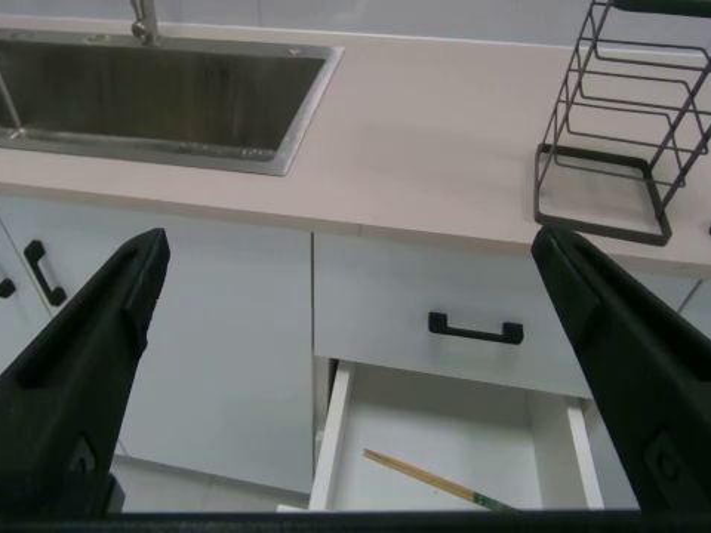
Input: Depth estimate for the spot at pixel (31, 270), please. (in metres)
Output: Maybe 0.563 metres.
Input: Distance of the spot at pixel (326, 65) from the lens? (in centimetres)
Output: It's 77.8 centimetres away.
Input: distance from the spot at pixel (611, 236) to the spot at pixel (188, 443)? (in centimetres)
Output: That's roughly 73.1 centimetres.
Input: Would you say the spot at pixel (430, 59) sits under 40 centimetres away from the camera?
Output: No
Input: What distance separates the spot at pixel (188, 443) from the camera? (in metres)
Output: 0.833 metres from the camera.
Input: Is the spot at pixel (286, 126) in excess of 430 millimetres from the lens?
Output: Yes
